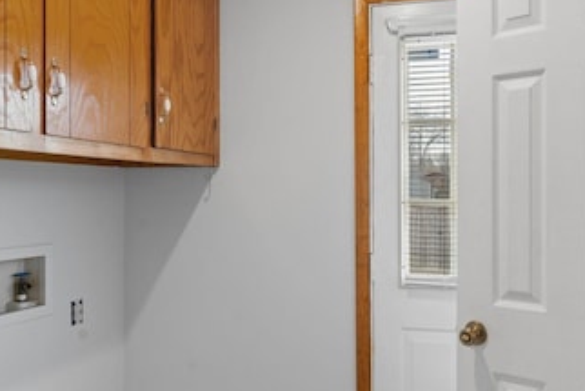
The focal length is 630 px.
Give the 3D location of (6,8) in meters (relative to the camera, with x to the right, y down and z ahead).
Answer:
(-0.66, -0.44, 1.62)

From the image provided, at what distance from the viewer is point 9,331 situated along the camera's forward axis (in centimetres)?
223

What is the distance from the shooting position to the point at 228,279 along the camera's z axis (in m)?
2.60

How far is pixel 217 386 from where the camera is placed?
2.62m

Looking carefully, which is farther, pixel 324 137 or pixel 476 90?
pixel 324 137

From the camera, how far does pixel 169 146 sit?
2.27 metres

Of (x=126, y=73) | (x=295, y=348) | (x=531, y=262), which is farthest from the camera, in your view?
(x=295, y=348)

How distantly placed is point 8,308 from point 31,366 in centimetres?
22

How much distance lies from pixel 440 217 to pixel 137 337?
1.37 m

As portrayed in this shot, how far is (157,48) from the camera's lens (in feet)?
7.26

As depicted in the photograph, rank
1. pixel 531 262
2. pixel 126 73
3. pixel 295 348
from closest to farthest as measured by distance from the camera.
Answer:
pixel 531 262
pixel 126 73
pixel 295 348

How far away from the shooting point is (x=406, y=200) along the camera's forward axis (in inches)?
93.0

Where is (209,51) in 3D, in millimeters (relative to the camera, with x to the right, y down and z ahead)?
(-311, -560, 2548)

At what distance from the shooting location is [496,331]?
1.59 meters

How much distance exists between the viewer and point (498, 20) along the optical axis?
1.59m

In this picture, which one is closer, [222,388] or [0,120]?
[0,120]

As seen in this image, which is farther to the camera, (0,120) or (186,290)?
(186,290)

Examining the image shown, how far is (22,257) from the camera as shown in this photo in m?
2.27

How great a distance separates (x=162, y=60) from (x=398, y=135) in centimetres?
87

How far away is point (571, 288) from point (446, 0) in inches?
49.4

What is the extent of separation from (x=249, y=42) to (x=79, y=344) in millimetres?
1328

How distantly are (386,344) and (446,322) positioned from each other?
0.81ft

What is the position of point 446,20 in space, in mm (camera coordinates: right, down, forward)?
(565, -641, 2269)
